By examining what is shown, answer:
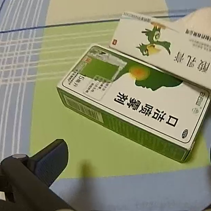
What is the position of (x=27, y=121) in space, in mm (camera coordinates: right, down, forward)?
(-72, 15, 227)

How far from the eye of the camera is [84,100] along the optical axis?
19.5cm

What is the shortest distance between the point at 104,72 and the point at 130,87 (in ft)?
0.086

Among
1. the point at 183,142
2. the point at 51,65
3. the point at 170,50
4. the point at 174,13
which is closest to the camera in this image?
the point at 183,142

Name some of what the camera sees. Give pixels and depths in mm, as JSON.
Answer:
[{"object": "green spray carton", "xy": [132, 102], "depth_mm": 189}]

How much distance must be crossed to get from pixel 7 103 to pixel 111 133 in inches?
4.20

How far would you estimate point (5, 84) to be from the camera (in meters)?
0.249

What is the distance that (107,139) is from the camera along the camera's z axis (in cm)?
21.0

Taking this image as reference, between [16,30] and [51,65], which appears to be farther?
[16,30]

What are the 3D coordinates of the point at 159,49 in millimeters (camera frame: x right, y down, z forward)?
(43, -44, 196)

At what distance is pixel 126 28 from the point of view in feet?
0.691

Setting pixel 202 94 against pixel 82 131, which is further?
pixel 82 131

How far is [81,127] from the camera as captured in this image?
21.8 cm

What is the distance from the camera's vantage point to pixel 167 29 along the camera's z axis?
188mm

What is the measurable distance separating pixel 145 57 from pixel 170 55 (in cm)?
2.3

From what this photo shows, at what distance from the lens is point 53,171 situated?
0.125 meters

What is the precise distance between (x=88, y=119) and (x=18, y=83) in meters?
0.086

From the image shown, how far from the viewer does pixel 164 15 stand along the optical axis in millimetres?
274
